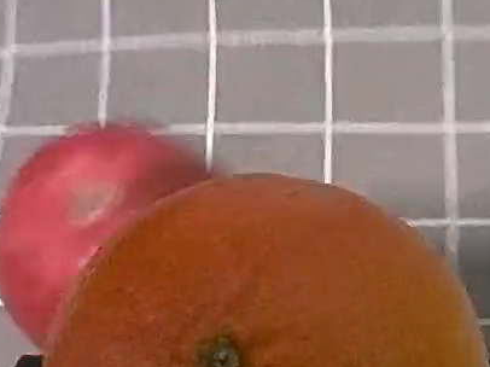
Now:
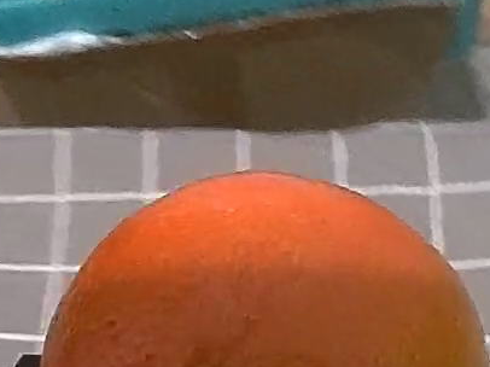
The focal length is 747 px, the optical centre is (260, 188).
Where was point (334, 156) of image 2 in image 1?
out of view
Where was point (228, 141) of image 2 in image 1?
out of view
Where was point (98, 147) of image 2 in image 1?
out of view
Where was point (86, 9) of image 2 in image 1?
out of view
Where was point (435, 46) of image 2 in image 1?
out of view
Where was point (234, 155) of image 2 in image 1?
out of view
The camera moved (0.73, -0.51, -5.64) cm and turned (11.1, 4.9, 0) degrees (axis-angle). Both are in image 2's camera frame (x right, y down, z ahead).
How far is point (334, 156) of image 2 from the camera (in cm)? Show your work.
Same point in image 1: out of view, so can't triangulate
Depth by eye ≈ 31.7 cm
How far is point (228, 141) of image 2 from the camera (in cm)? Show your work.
Same point in image 1: out of view, so can't triangulate
Depth by eye ≈ 32.4 cm
